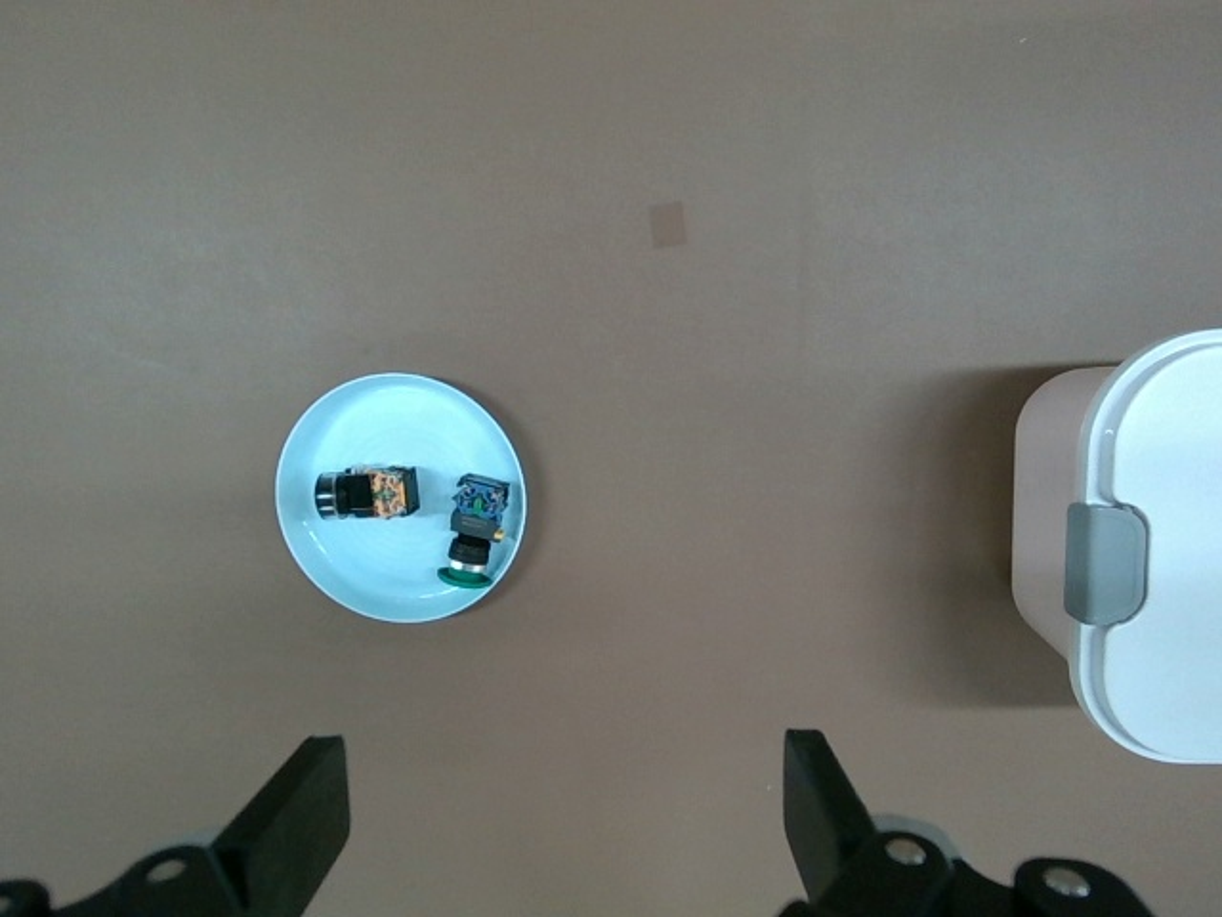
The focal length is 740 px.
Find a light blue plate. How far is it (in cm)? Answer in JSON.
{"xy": [375, 564], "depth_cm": 55.8}
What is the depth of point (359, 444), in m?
0.55
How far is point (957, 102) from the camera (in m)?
0.50
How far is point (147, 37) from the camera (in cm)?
51.3
